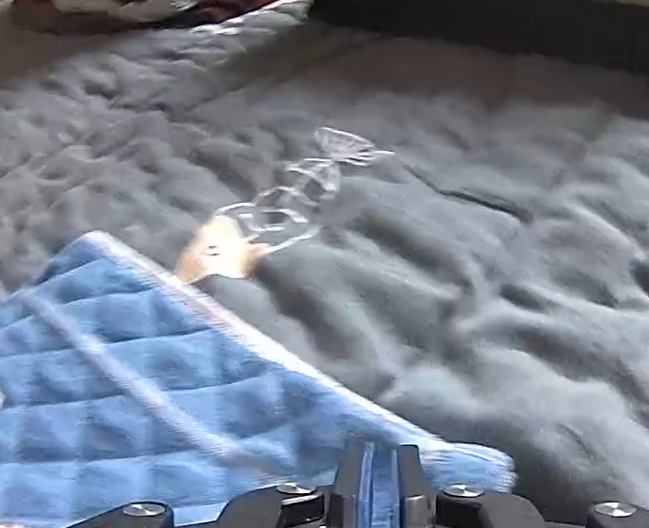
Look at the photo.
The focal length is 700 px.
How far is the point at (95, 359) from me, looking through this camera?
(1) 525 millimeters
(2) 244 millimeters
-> 2
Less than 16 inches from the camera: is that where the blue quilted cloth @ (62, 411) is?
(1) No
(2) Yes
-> 2
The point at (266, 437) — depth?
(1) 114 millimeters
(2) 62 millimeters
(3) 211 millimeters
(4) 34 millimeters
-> 3
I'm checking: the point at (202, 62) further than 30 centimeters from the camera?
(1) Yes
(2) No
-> 1
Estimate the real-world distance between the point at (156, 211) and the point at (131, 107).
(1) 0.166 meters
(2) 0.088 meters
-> 1
